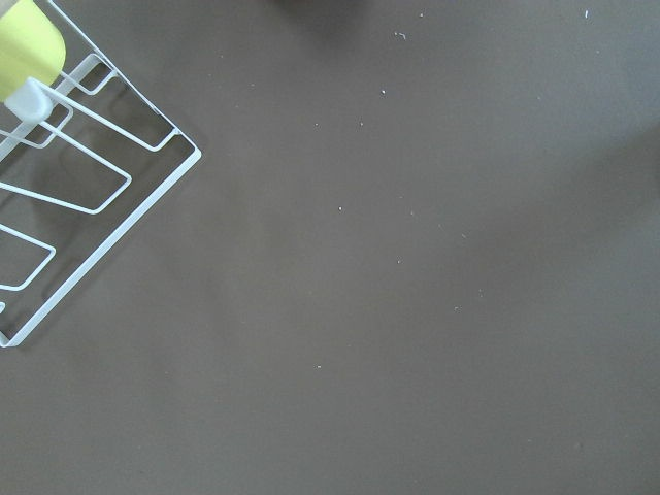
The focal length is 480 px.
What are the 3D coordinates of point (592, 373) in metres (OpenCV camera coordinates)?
(0.211, 0.100, 0.386)

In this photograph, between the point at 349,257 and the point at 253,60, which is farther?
the point at 253,60

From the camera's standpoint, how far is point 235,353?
0.395 m

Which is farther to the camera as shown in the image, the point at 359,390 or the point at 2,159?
the point at 2,159

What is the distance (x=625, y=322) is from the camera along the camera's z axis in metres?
0.391

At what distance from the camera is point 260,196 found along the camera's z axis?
1.353ft

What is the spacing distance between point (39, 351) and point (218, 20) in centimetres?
32.7

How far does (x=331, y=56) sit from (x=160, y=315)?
10.64 inches

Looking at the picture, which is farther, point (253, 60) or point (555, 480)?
point (253, 60)

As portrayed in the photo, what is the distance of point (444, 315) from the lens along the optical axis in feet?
1.297

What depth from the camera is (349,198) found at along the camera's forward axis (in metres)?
0.410

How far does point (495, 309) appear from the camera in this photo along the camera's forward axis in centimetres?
39.5

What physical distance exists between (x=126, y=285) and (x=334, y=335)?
0.181 metres

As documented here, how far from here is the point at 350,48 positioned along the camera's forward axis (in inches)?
16.89

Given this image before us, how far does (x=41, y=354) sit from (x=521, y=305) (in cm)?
39.9

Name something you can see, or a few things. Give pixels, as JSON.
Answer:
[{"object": "wire rack", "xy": [72, 196]}]

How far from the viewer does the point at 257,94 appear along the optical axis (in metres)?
0.425

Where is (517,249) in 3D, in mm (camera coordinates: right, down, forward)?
(156, -1, 401)
